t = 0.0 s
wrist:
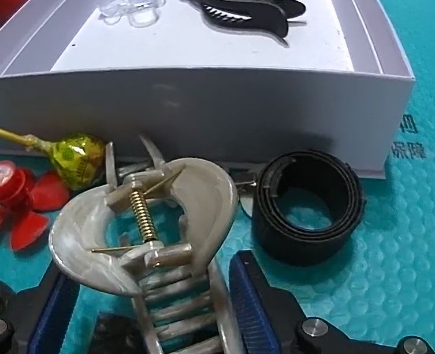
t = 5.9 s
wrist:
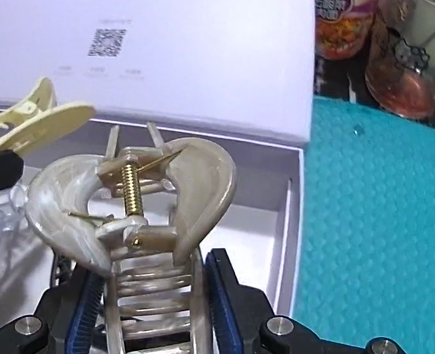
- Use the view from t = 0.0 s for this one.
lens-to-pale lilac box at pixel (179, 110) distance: 15 cm
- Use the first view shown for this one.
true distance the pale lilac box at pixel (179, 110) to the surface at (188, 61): 9 cm
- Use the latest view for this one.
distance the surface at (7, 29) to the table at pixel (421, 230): 29 cm
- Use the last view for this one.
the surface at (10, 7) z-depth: 20 cm
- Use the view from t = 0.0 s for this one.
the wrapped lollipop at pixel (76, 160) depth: 15 cm
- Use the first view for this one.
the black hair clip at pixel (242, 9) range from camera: 23 cm
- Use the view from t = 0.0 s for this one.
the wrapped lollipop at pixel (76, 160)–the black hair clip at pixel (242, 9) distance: 16 cm
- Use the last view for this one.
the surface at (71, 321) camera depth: 8 cm
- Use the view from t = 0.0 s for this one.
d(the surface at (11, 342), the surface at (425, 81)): 25 cm
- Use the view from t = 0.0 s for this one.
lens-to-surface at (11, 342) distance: 7 cm
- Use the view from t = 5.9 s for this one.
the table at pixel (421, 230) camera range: 19 cm
